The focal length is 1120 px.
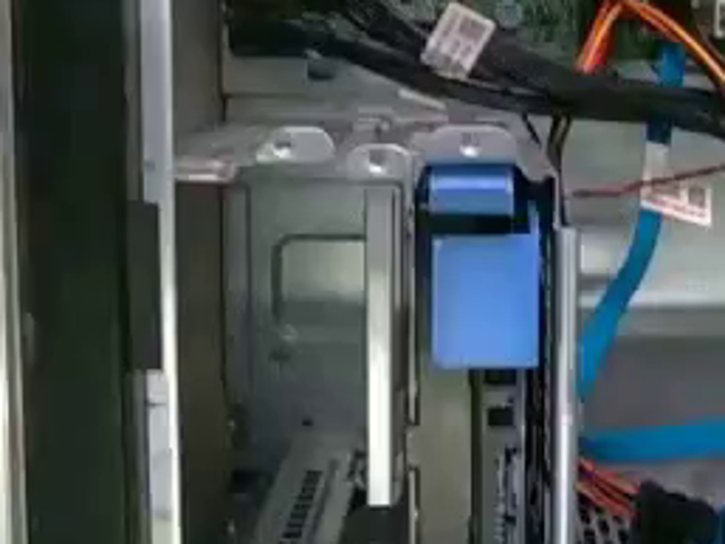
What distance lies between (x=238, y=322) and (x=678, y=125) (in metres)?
0.166

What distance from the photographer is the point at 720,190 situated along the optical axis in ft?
1.221

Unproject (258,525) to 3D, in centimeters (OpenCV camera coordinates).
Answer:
(-3.0, 7.6, 35.8)

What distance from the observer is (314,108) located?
1.217 feet

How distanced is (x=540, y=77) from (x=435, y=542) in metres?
0.121

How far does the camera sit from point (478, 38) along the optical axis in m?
0.284

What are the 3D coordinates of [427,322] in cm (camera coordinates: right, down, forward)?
(1.4, 1.0, 23.0)

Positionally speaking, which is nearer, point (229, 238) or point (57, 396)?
point (57, 396)

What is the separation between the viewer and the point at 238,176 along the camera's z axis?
22.5 centimetres

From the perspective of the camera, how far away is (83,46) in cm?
20.5

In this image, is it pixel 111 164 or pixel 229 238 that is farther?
pixel 229 238

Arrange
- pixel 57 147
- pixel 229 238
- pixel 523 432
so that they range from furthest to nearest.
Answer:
1. pixel 229 238
2. pixel 523 432
3. pixel 57 147

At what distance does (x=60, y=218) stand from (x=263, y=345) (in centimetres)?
18.5

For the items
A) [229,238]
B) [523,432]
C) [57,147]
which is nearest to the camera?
[57,147]

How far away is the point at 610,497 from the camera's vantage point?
0.990 feet

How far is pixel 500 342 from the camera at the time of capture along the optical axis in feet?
0.738

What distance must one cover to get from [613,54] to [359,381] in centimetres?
14.1

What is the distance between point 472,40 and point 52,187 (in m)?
0.120

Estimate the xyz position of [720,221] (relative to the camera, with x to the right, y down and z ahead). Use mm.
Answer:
(123, -17, 374)

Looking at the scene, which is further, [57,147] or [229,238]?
[229,238]

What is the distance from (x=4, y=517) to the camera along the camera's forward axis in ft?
1.364

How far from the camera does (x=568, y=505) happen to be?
243 mm

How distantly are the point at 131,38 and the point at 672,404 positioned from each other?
0.251 m
